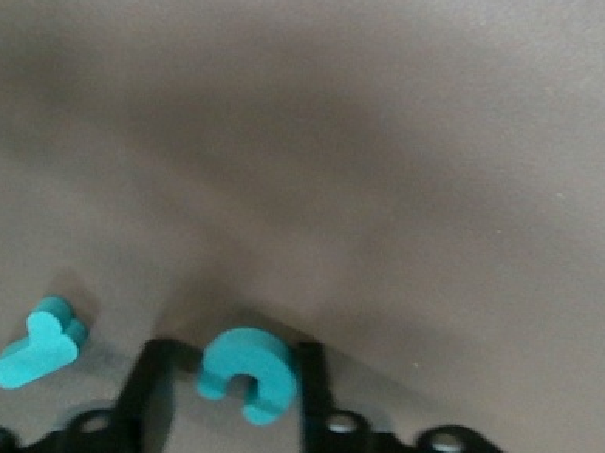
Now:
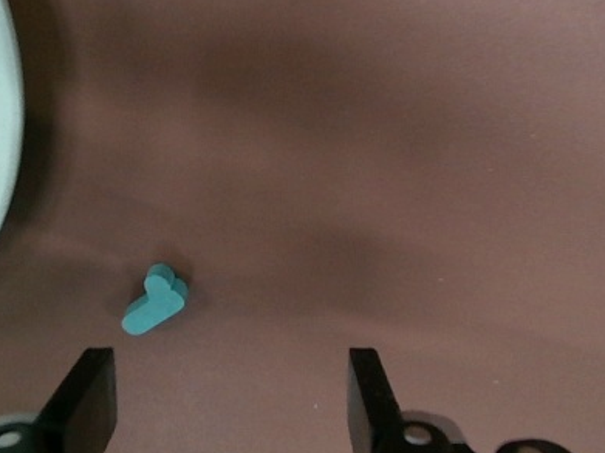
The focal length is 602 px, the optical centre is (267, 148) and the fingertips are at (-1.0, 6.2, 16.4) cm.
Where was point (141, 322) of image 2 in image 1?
[16, 372]
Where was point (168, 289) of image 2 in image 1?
[58, 332]
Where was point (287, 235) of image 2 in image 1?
[226, 282]
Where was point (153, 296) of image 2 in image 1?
[37, 340]
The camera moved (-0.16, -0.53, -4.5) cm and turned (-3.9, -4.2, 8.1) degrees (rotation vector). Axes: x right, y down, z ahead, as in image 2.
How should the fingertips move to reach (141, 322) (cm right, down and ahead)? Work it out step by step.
Match in image 1: (16, 372)
Lens distortion: small
With the camera's turn undone = (16, 372) rotated by (3.9, 4.2, -8.1) degrees = (101, 350)
Disparity in x = 101 - 141 = -40 px
Pixels from centre = 101 - 267 = -166 px
Depth = (focal length * move right - pixels from centre * move ahead) / disparity = (602 * (-0.16) - (-166) * (-4.5)) / (-40) = (-96.32 - 747) / (-40) = -843.32 / (-40) = 21.1 cm
Right of the camera = (x - centre x) * depth / focal length = (141 - 267) * 21.1 / 602 = -4.4 cm
Down from the camera = (y - centre y) * depth / focal length = (322 - 148) * 21.1 / 602 = 6.1 cm
From the fingertips = (right, down, depth) - fingertips = (-4.4, 6.1, 21.1) - (-1.0, 6.2, 16.4) = (-3.4, -0.1, 4.7) cm
If I closed now, would that point be between the fingertips? no
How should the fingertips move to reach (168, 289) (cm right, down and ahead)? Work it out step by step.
Match in image 1: (58, 332)
Lens distortion: small
With the camera's turn undone = (58, 332) rotated by (3.9, 4.2, -8.1) degrees = (133, 308)
Disparity in x = 133 - 168 = -35 px
Pixels from centre = 133 - 267 = -134 px
Depth = (focal length * move right - pixels from centre * move ahead) / disparity = (602 * (-0.16) - (-134) * (-4.5)) / (-35) = (-96.32 - 603) / (-35) = -699.32 / (-35) = 20.0 cm
Right of the camera = (x - centre x) * depth / focal length = (168 - 267) * 20.0 / 602 = -3.3 cm
Down from the camera = (y - centre y) * depth / focal length = (289 - 148) * 20.0 / 602 = 4.7 cm
From the fingertips = (right, down, depth) - fingertips = (-3.3, 4.7, 20.0) - (-1.0, 6.2, 16.4) = (-2.3, -1.5, 3.6) cm
If I closed now, would that point be between the fingertips? no
